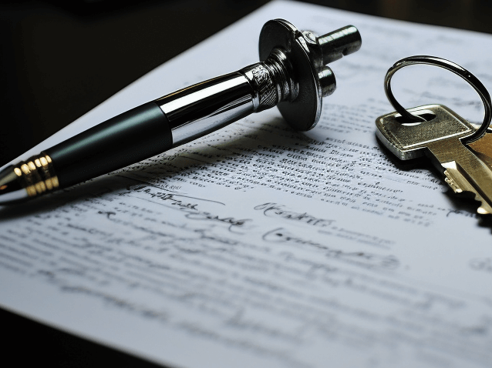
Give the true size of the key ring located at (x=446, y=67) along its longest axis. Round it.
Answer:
~0.03 metres.
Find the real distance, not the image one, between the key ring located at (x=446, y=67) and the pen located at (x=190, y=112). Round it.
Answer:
~0.07 metres.
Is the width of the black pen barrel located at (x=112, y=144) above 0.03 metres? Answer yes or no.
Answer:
No.
